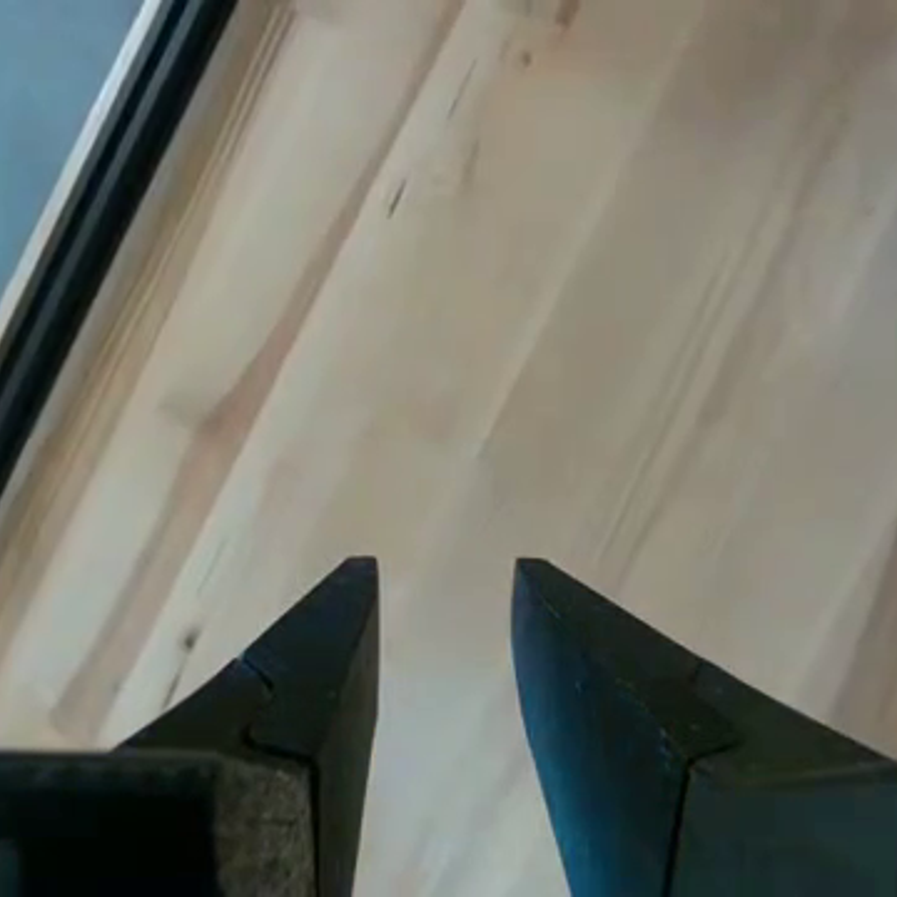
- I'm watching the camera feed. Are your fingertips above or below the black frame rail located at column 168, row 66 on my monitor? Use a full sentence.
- In the camera image, the fingertips are below the black frame rail located at column 168, row 66.
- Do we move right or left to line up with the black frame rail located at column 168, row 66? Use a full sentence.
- To reach the black frame rail located at column 168, row 66, the hand has to go left.
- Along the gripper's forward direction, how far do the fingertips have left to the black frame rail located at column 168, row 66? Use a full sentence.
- Ignoring sideways offset, the black frame rail located at column 168, row 66 is ahead of the fingertips along the tool axis by 277 mm.
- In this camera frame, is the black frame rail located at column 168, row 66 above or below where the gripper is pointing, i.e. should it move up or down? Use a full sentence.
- For the jaws to point directly at the black frame rail located at column 168, row 66, the camera frame direction is up.
